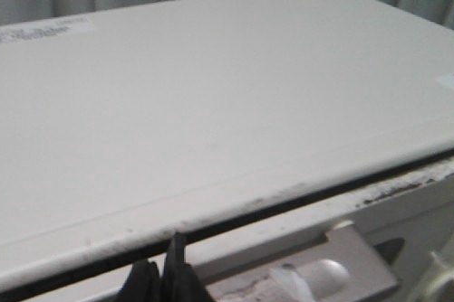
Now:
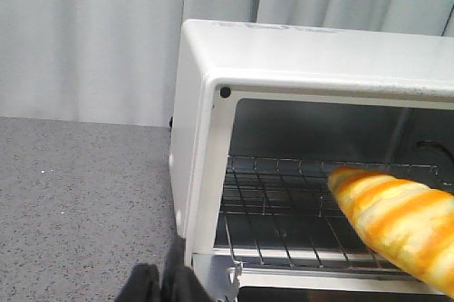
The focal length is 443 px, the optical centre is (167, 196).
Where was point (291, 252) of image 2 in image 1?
out of view
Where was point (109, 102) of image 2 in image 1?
out of view
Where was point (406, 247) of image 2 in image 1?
out of view
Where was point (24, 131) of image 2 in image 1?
out of view
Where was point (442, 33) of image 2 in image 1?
out of view
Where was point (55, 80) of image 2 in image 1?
out of view
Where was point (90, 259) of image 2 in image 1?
out of view
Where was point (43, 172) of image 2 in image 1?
out of view
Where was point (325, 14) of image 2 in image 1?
out of view
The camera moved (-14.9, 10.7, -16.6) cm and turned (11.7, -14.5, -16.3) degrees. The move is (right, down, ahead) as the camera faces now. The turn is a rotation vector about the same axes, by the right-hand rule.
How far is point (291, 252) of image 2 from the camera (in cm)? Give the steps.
Same point in image 1: out of view, so can't triangulate
Estimated depth ~ 40.2 cm
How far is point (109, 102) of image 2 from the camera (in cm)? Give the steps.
Same point in image 1: out of view, so can't triangulate
Estimated depth ~ 72.8 cm
